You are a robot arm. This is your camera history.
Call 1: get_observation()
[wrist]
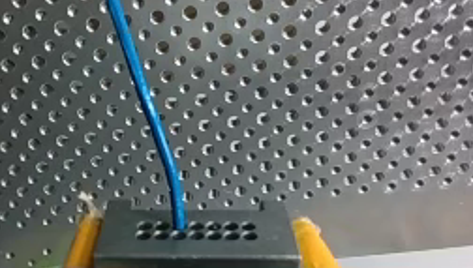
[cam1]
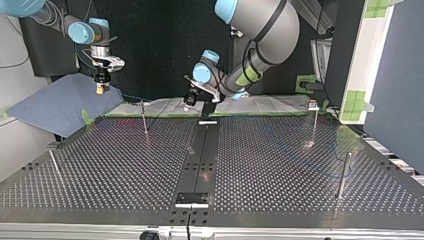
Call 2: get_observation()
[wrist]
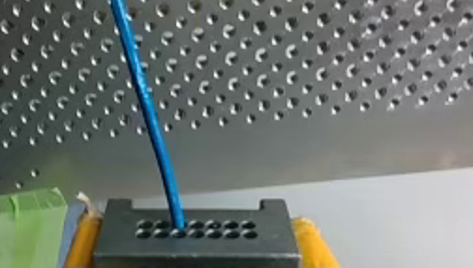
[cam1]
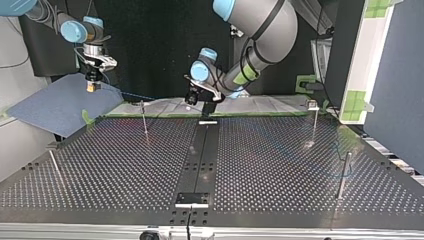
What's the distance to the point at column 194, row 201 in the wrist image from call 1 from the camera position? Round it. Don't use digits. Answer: Forty-two centimetres
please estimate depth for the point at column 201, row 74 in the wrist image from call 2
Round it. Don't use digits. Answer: Thirty-eight centimetres
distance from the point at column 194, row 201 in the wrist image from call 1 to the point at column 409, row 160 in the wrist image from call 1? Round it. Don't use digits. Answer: Sixteen centimetres
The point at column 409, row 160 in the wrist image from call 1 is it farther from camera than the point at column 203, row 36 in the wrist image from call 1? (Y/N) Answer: Y
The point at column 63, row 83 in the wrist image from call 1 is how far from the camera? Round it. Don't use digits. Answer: Thirty-six centimetres
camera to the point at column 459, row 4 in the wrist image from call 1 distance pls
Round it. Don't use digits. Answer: Thirty-six centimetres
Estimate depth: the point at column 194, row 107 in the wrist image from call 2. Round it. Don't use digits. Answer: Forty centimetres
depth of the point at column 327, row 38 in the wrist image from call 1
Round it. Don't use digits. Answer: Thirty-six centimetres
